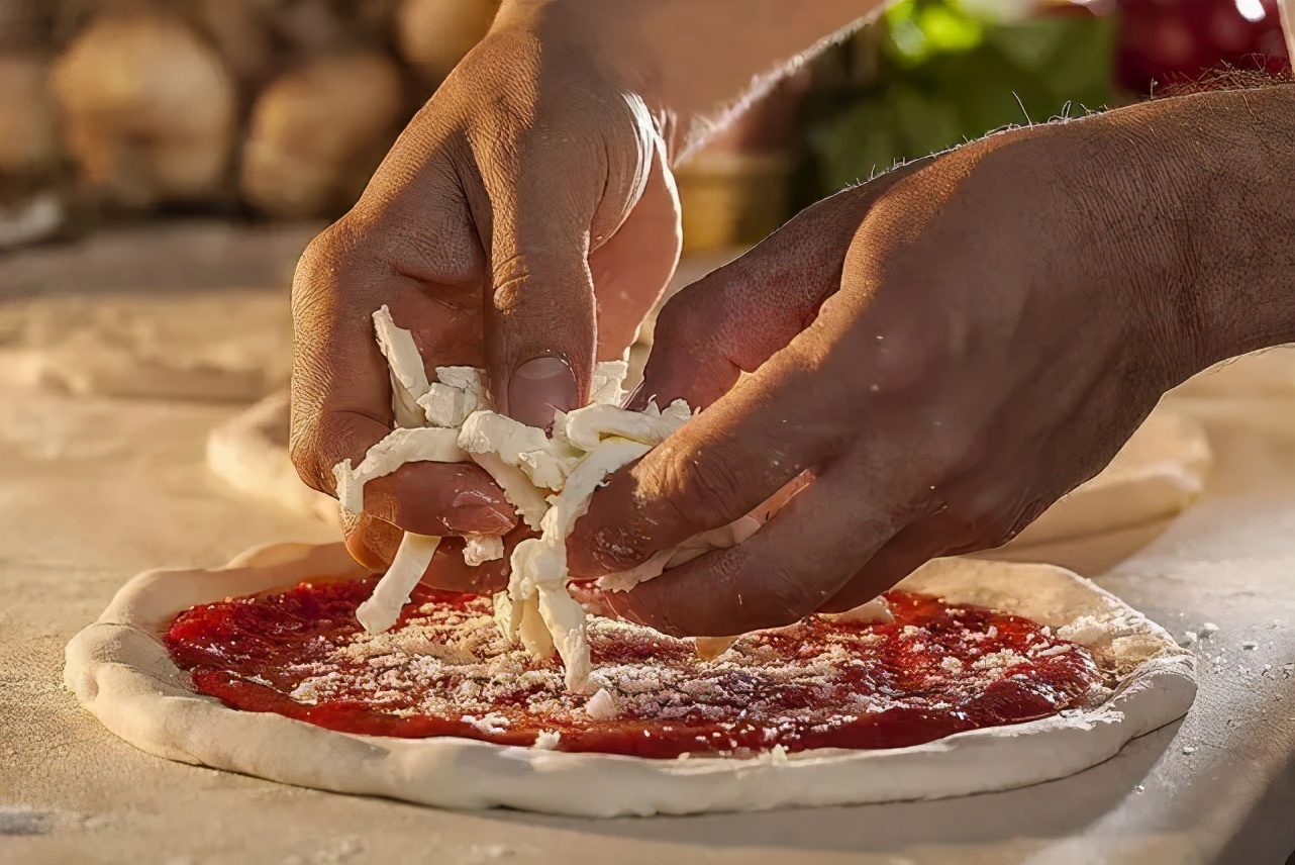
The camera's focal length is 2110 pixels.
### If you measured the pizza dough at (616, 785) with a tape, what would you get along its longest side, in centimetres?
Roughly 26.0 cm

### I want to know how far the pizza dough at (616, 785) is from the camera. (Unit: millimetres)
Roughly 480 mm

